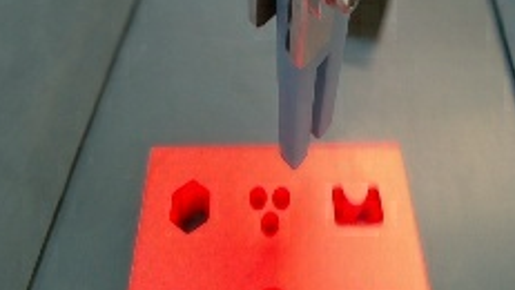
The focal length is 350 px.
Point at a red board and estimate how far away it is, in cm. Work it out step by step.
Position in the image: (228, 237)
Endpoints: (134, 262), (422, 262)
Apparent size = 422 - 134 = 288 px
Actual size: about 22.7 cm
Depth = focal length * actual size / apparent size = 350 * 22.7 / 288 = 27.6 cm
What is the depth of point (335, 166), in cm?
31.3
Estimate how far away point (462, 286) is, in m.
0.316
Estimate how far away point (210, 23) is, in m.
0.462
